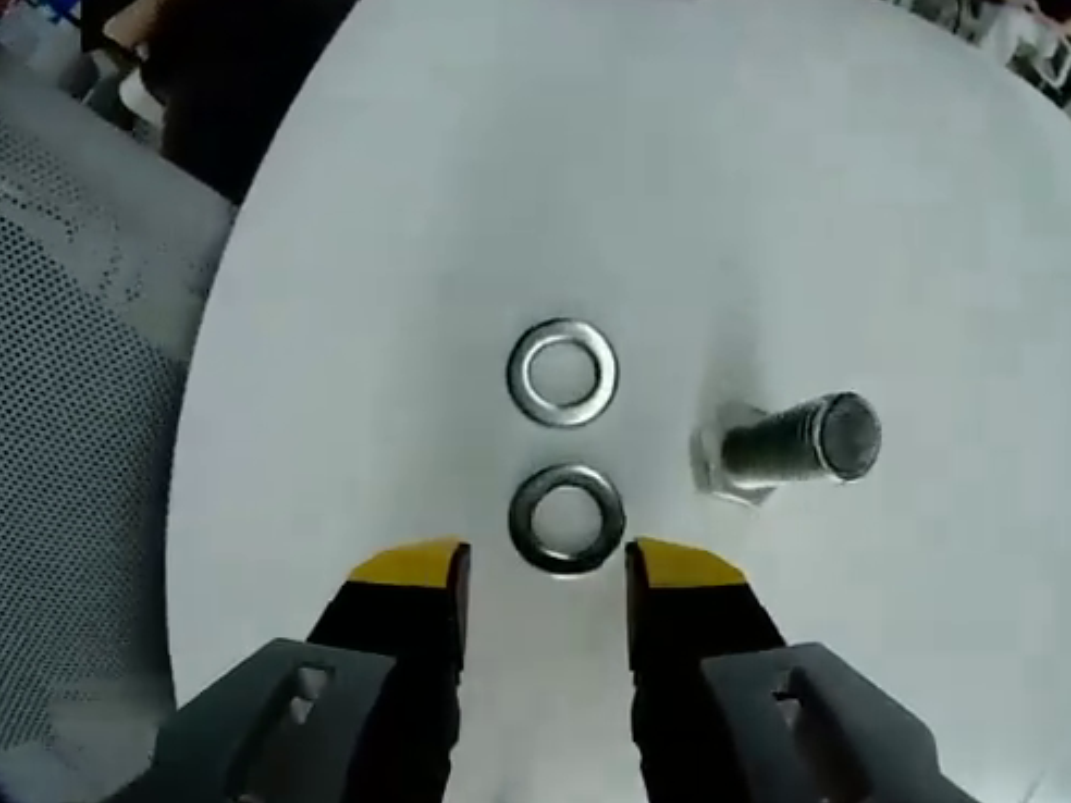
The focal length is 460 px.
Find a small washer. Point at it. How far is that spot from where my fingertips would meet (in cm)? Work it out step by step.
Where the fingertips would meet: at (569, 526), depth ≈ 12.8 cm
Small washer: at (558, 331), depth ≈ 15.4 cm
Ahead = object depth − fingertip depth = 15.4 − 12.8 = 2.6 cm
Right of the fingertips ≈ -0.2 cm
Down from the fingertips ≈ -5.8 cm
Total distance = √(ahead² + right² + down²) = √(2.6² + (-0.2)² + (-5.8)²) = 6.4 cm
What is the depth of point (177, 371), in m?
0.174
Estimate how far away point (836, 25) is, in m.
0.204
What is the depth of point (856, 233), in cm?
15.8
